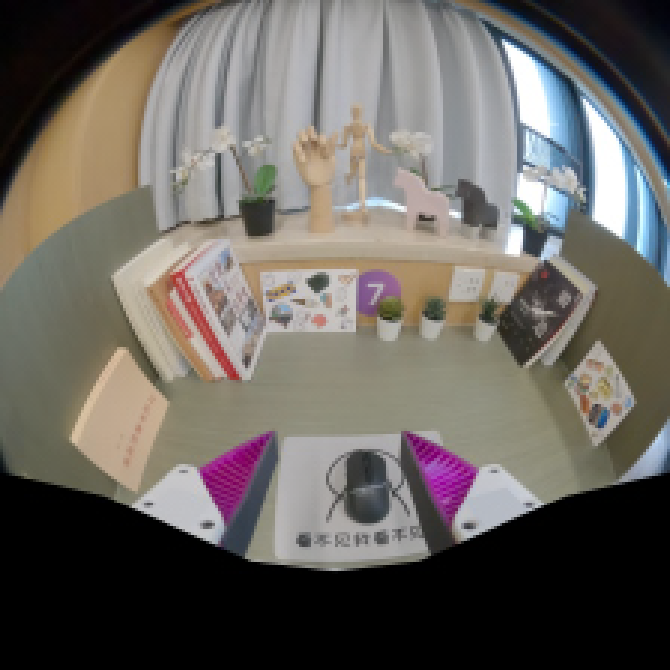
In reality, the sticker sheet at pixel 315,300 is five inches wide.
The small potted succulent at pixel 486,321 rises four inches from the work surface.
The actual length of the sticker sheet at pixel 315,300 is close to eight inches.
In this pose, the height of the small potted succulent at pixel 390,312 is four inches.
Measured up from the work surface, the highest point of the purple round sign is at five inches.
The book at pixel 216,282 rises nine inches from the work surface.
